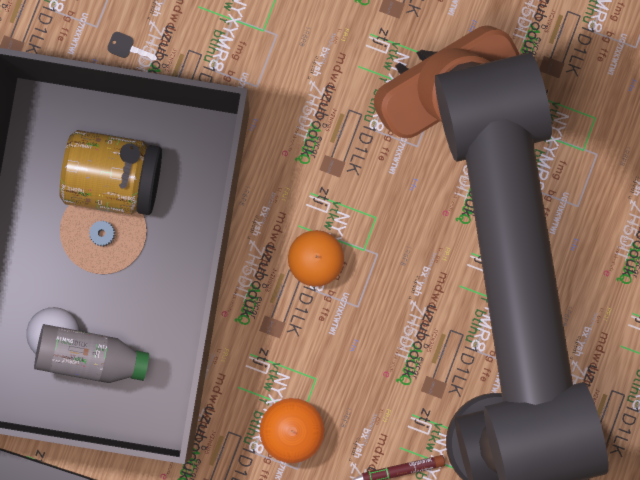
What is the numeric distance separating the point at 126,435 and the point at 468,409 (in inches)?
14.45

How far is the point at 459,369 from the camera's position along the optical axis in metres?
2.206

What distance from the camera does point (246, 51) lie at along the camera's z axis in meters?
2.225

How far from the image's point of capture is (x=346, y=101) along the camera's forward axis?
222.4cm

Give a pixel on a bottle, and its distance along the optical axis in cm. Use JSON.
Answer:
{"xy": [88, 355], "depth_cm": 210.1}

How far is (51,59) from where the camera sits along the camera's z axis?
6.722 ft

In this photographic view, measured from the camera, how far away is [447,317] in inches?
86.98

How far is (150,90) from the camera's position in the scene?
84.23 inches

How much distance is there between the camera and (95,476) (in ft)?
7.184

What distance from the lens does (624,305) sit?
7.265ft

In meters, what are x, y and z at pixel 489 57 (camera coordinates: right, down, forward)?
(0.164, -0.177, 1.980)

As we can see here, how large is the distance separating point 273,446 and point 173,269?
0.224m

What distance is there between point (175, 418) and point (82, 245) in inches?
8.32

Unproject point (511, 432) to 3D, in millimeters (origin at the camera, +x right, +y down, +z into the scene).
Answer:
(161, 162, 1722)

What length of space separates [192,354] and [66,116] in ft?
0.958

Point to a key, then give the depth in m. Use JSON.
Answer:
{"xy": [128, 161], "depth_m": 2.124}
